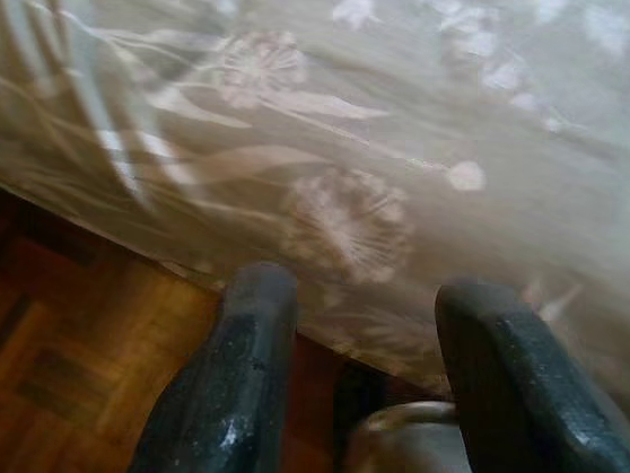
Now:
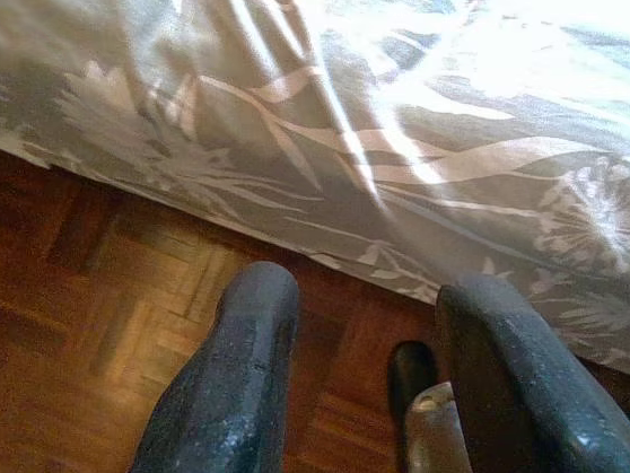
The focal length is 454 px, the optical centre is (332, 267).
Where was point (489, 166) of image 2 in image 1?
[231, 170]
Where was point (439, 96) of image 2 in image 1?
[190, 104]
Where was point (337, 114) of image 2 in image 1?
[97, 113]
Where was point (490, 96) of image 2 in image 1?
[236, 107]
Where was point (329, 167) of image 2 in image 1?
[96, 162]
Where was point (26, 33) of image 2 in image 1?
out of view
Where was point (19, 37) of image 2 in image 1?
out of view
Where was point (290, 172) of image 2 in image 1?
[68, 165]
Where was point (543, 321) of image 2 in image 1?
on the gripper
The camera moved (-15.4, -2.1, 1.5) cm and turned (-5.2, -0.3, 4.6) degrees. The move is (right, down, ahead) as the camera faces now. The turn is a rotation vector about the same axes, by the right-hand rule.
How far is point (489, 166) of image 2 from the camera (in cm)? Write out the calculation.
In image 1: (231, 170)
Lens distortion: small
Without the rotation = (231, 170) rotated by (5.2, 0.3, -4.6) degrees = (222, 135)
Shift in x = 222 - 489 = -267 px
Pixels from centre = 222 - 332 = -110 px
Depth = (focal length * move right - pixels from centre * move ahead) / shift = (454 * (-15.4) - (-110) * 1.5) / (-267) = (-6991.6 - (-165)) / (-267) = -6826.6 / (-267) = 25.6 cm
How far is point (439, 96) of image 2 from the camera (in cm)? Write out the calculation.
In image 1: (190, 104)
Lens distortion: small
Without the rotation = (190, 104) rotated by (5.2, 0.3, -4.6) degrees = (173, 69)
Shift in x = 173 - 439 = -266 px
Pixels from centre = 173 - 332 = -159 px
Depth = (focal length * move right - pixels from centre * move ahead) / shift = (454 * (-15.4) - (-159) * 1.5) / (-266) = (-6991.6 - (-238.5)) / (-266) = -6753.1 / (-266) = 25.4 cm
